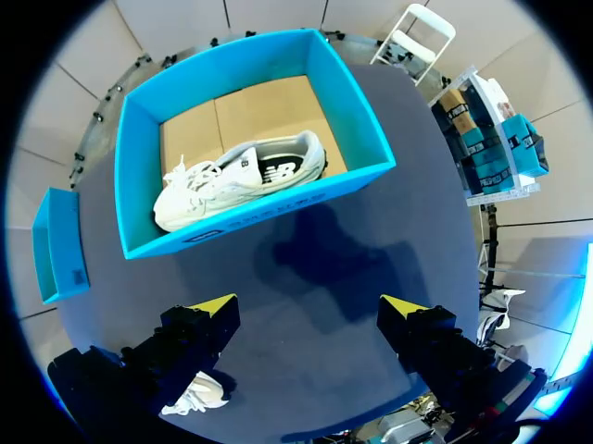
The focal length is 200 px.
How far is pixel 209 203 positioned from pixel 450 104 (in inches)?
54.70

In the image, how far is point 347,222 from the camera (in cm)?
34.8

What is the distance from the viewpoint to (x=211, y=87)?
0.28 meters

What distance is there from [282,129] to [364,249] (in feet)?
0.90

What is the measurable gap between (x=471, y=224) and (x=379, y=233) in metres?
0.30

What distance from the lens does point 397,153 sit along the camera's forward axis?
0.37 metres

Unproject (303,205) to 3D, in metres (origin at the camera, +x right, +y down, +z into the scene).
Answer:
(-0.010, -0.035, 0.313)

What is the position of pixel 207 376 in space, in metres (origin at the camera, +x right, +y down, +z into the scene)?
(-0.216, 0.316, 0.278)

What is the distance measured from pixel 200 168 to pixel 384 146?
250 millimetres

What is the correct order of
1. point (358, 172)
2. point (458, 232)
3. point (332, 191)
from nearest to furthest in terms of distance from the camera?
point (358, 172), point (332, 191), point (458, 232)

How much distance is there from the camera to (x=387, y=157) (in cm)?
21.6

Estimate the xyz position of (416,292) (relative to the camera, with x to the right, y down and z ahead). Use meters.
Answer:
(0.233, 0.142, 0.363)

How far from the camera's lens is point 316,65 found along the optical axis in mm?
276

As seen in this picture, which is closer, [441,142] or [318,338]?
[318,338]

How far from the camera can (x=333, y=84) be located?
26.1cm

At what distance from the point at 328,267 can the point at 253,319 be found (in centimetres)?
17.0

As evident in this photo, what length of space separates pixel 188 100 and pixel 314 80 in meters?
0.27

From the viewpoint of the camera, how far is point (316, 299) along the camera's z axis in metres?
0.34

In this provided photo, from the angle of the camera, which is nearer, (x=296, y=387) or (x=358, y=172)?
(x=358, y=172)

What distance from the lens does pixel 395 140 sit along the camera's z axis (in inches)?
14.57

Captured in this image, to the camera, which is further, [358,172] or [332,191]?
[332,191]

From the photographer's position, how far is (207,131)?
31.7 centimetres

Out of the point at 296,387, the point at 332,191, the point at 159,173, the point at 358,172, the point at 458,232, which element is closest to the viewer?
the point at 358,172
